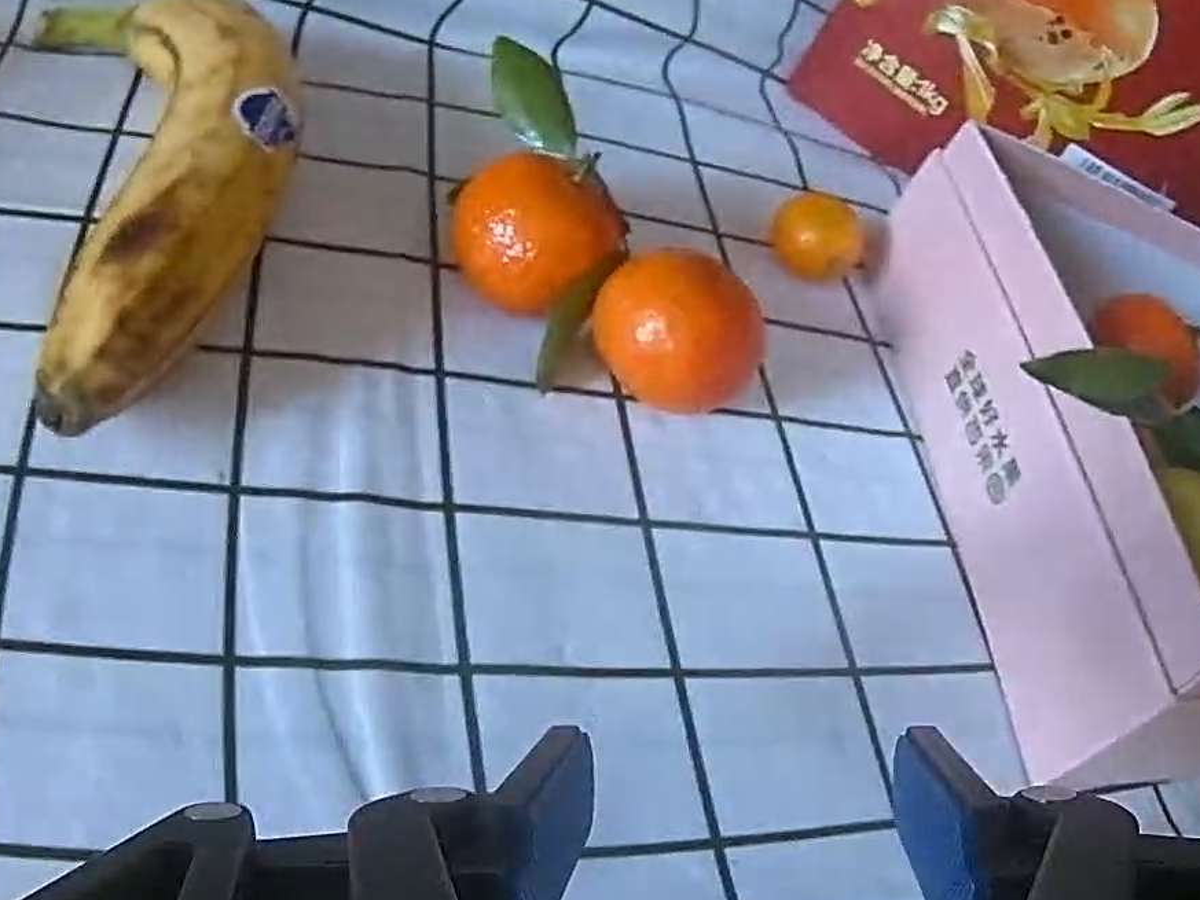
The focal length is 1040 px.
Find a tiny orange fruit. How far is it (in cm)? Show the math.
Location: (815, 234)
Opposite edges: (770, 236), (865, 236)
Size in the image = 865 - 770 = 95 px
Real size ≈ 3.0 cm
Distance = focal length * real size / size in the image = 1040 * 3.0 / 95 = 32.8 cm
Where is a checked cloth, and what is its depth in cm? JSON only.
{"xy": [187, 557], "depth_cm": 18.1}
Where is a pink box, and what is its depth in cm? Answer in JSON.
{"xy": [1026, 474], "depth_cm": 26.6}
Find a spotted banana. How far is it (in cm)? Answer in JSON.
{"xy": [173, 227], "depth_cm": 18.4}
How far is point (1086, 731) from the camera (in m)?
0.234
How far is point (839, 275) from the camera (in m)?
0.327
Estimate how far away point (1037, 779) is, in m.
0.246
